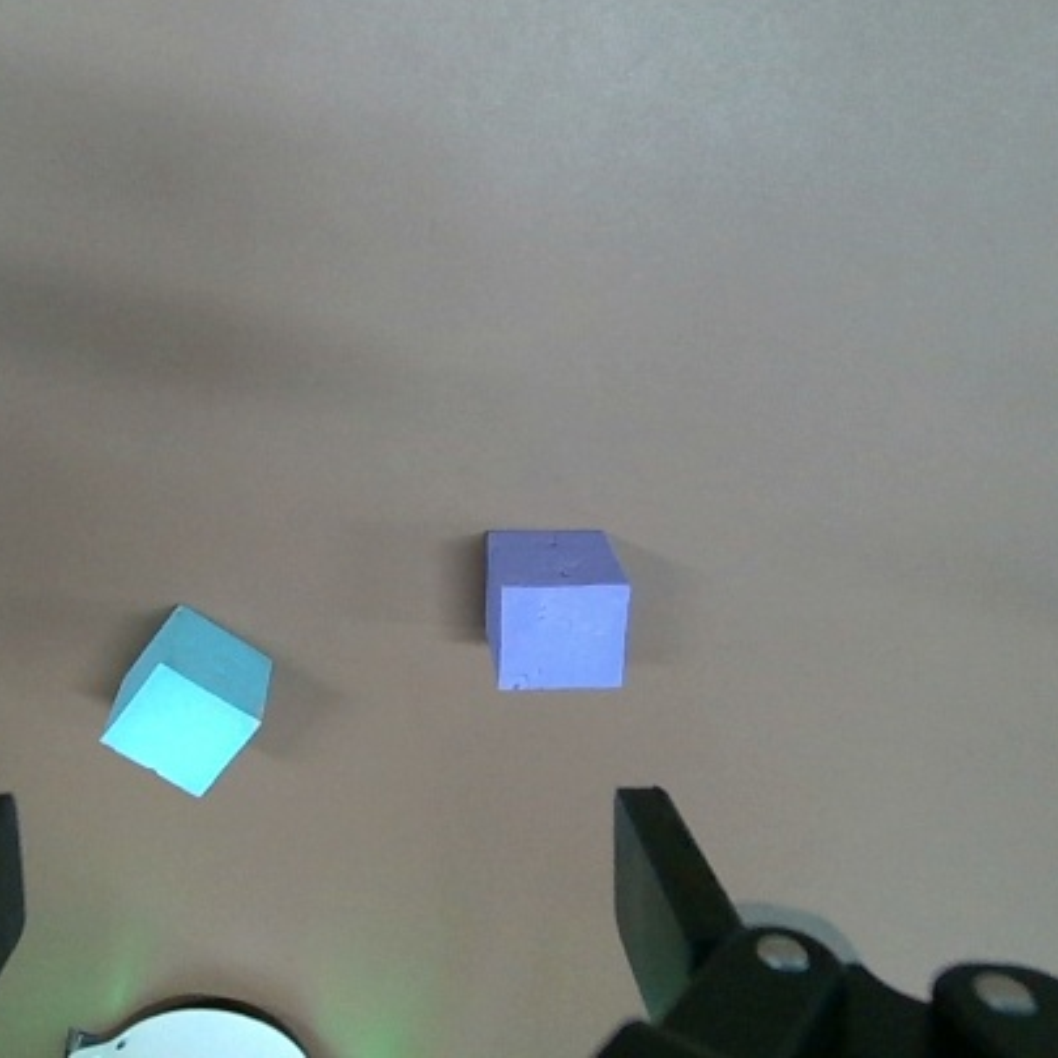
Do you know how wide the purple block at (557,589) is?
(1) 3.2cm
(2) 14.2cm
(3) 6.8cm
=> (3)
